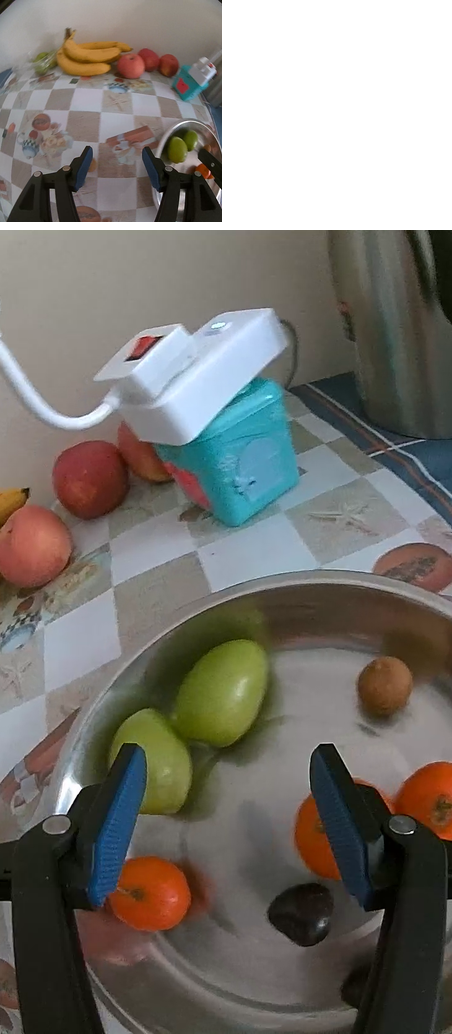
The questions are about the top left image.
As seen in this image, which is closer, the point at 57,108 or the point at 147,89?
the point at 57,108

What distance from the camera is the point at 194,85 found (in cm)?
20.1

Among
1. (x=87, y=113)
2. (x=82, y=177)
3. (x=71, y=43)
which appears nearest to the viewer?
(x=82, y=177)

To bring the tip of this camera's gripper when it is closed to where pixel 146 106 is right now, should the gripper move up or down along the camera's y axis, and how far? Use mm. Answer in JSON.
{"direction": "up", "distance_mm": 57}

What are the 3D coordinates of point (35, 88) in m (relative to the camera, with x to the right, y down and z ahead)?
(-0.212, -0.067, 0.238)

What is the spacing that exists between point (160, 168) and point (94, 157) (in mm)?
121

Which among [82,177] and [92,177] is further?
[92,177]

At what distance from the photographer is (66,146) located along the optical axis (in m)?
0.170

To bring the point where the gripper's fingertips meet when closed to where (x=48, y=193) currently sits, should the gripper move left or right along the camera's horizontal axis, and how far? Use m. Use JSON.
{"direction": "left", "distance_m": 0.057}

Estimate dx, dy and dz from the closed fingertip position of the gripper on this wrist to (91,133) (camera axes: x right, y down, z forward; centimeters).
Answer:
(-4.3, -0.6, 5.9)

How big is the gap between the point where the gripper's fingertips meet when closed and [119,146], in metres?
0.053

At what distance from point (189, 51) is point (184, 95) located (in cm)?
23.3

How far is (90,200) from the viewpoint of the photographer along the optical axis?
0.122 metres

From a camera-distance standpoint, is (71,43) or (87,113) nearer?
(87,113)

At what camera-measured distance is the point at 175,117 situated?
0.218 metres

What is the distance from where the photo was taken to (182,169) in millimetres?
154

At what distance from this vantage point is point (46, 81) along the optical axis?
0.255 meters

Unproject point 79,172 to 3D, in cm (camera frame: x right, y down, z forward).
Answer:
(-2.7, 5.0, 7.3)

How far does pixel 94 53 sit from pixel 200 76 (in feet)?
0.856

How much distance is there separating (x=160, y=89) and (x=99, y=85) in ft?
0.537

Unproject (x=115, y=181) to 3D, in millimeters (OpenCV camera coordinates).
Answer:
(6, 115, 144)

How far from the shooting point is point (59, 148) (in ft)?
0.548

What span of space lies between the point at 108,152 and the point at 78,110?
103mm

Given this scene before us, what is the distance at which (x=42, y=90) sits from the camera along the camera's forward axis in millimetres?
234

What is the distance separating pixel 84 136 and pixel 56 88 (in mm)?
149

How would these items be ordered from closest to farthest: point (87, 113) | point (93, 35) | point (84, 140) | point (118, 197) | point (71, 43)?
point (118, 197) < point (84, 140) < point (87, 113) < point (71, 43) < point (93, 35)

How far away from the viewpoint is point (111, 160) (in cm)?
16.3
